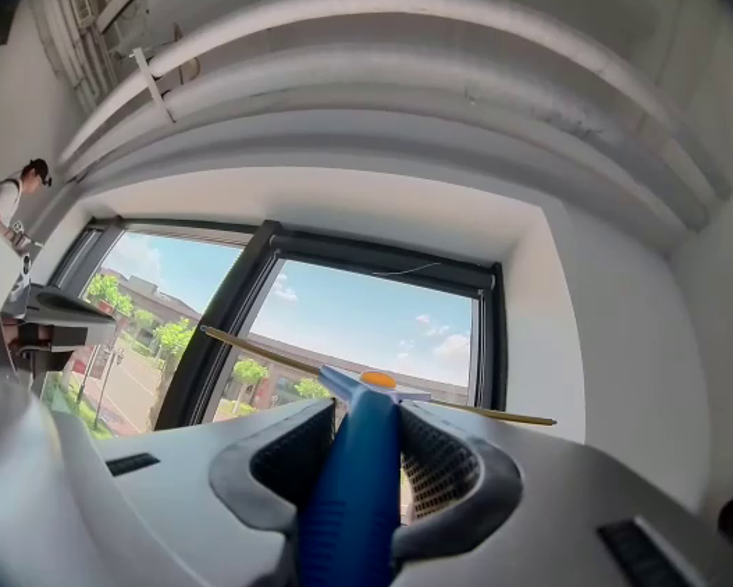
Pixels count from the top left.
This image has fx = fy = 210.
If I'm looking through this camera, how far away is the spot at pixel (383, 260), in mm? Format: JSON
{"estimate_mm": 706}
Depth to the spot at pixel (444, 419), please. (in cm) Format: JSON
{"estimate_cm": 7.7}
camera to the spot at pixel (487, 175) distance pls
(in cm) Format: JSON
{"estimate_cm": 52.0}
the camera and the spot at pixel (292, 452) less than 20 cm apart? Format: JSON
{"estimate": true}
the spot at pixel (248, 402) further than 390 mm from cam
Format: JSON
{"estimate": true}
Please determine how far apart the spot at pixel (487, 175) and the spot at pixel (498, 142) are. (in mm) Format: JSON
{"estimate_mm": 148}
